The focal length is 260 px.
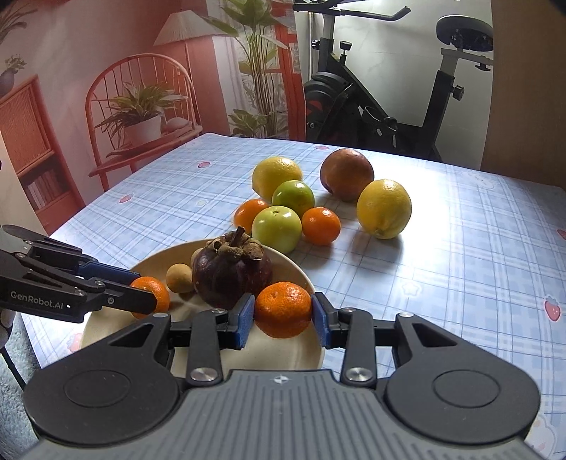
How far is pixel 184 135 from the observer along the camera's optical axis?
949 mm

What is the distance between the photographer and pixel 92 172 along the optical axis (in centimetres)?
78.7

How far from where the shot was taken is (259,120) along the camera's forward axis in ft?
3.63

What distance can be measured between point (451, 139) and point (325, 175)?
1044mm

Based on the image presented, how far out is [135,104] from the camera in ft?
2.54

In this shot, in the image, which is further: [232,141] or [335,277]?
[232,141]

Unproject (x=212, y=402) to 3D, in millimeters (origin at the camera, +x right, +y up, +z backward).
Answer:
(-14, -36, -47)

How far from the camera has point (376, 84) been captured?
1.20 metres

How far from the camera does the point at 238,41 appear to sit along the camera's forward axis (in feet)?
2.83

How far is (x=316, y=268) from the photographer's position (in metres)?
0.25

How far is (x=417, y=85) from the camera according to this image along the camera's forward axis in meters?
1.04

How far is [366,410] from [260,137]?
1.21 metres

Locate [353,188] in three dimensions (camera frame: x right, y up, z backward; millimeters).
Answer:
(92, 57, -318)

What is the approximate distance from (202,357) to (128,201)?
0.46m

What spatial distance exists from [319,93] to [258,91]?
33.0 centimetres

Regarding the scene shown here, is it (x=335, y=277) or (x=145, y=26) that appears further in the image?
(x=145, y=26)

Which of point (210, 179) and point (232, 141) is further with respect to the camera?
point (232, 141)

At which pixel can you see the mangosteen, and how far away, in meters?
(232, 271), 0.178 meters
